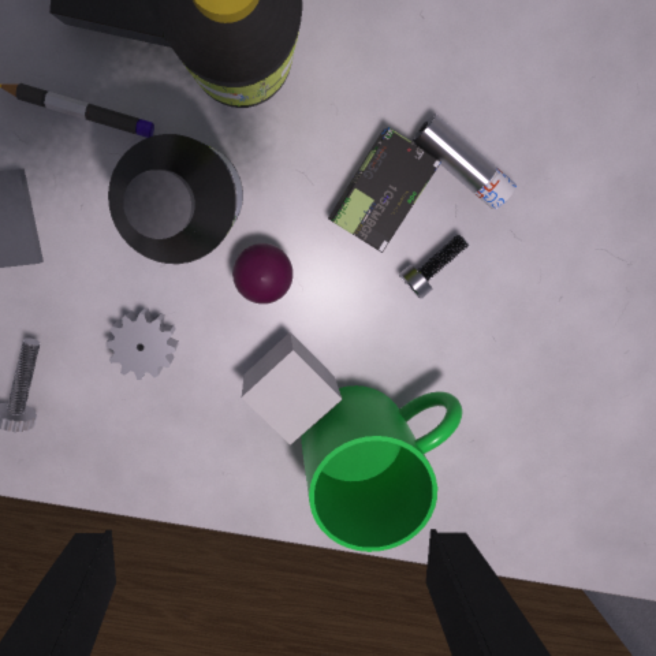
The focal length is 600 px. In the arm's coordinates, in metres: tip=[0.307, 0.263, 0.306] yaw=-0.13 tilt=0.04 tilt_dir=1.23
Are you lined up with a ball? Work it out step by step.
Ball: pixel (263, 274)
Going straight down, the gripper lands at: (268, 301)
Offset right in the picture ~ -0.004 m
Offset up in the picture ~ 0.020 m
Picture right, in the arm's axes = (cos(yaw), sin(yaw)) = (cos(-0.13), sin(-0.13)) = (0.992, -0.130)
Picture up, in the arm's axes = (-sin(yaw), cos(yaw)) = (0.130, 0.992)
Move = offset right * picture right + offset up * picture up = -0.004 * (0.992, -0.130) + 0.020 * (0.130, 0.992) = (-0.001, 0.020) m
Goal = tip + move = (0.307, 0.263) + (-0.001, 0.020) = (0.306, 0.283) m
Length of the move = sqrt((-0.001)**2 + 0.020**2) = 0.02002 m
Lined up (within 0.02 m)? 0.02002 >= 0.02, so no
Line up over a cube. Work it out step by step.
Cube: pixel (290, 388)
Going straight down, the gripper lands at: (268, 301)
Offset right in the picture ~ 0.013 m
Offset up in the picture ~ -0.054 m
Picture right, in the arm's axes = (cos(yaw), sin(yaw)) = (cos(-0.13), sin(-0.13)) = (0.992, -0.130)
Picture up, in the arm's axes = (-sin(yaw), cos(yaw)) = (0.130, 0.992)
Move = offset right * picture right + offset up * picture up = 0.013 * (0.992, -0.130) + (-0.054) * (0.130, 0.992) = (0.006, -0.055) m
Goal = tip + move = (0.307, 0.263) + (0.006, -0.055) = (0.313, 0.208) m
Length of the move = sqrt(0.006**2 + (-0.055)**2) = 0.055 m
Lined up already (within 0.02 m)? 0.055 >= 0.02, so no
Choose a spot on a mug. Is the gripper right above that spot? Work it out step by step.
Mug: pixel (373, 476)
Going straight down, the gripper lands at: (268, 301)
Offset right in the picture ~ 0.078 m
Offset up in the picture ~ -0.139 m
Picture right, in the arm's axes = (cos(yaw), sin(yaw)) = (cos(-0.13), sin(-0.13)) = (0.992, -0.130)
Picture up, in the arm's axes = (-sin(yaw), cos(yaw)) = (0.130, 0.992)
Move = offset right * picture right + offset up * picture up = 0.078 * (0.992, -0.130) + (-0.139) * (0.130, 0.992) = (0.059, -0.148) m
Goal = tip + move = (0.307, 0.263) + (0.059, -0.148) = (0.366, 0.115) m
Length of the move = sqrt(0.059**2 + (-0.148)**2) = 0.159 m
Lined up (within 0.02 m)? 0.159 >= 0.02, so no
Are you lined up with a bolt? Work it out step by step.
Bolt: pixel (432, 267)
Going straight down, the gripper lands at: (268, 301)
Offset right in the picture ~ 0.108 m
Offset up in the picture ~ 0.020 m
Picture right, in the arm's axes = (cos(yaw), sin(yaw)) = (cos(-0.13), sin(-0.13)) = (0.992, -0.130)
Picture up, in the arm's axes = (-sin(yaw), cos(yaw)) = (0.130, 0.992)
Move = offset right * picture right + offset up * picture up = 0.108 * (0.992, -0.130) + 0.020 * (0.130, 0.992) = (0.110, 0.006) m
Goal = tip + move = (0.307, 0.263) + (0.110, 0.006) = (0.417, 0.269) m
Length of the move = sqrt(0.110**2 + 0.006**2) = 0.110 m
Lined up (within 0.02 m)? 0.110 >= 0.02, so no
